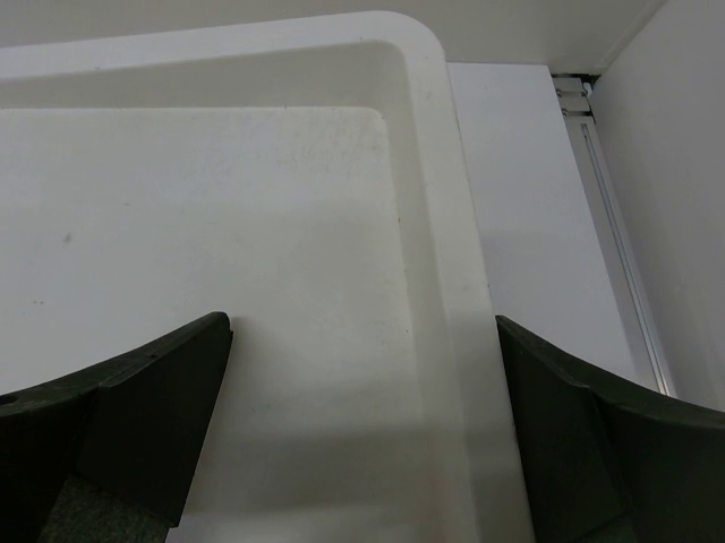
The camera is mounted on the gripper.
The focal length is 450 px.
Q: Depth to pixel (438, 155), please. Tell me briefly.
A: Pixel (438, 155) is at a depth of 149 mm.
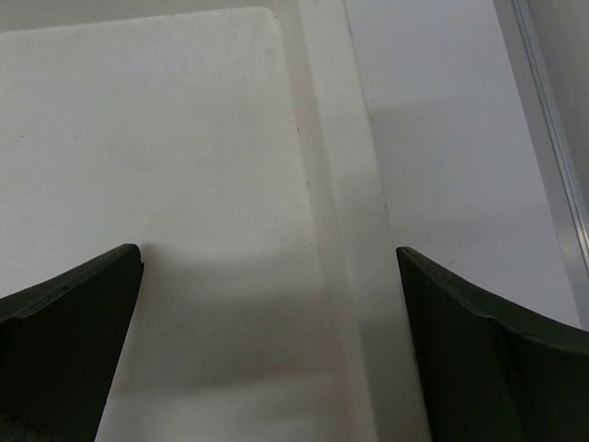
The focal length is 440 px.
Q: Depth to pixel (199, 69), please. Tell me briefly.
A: Pixel (199, 69) is at a depth of 161 mm.
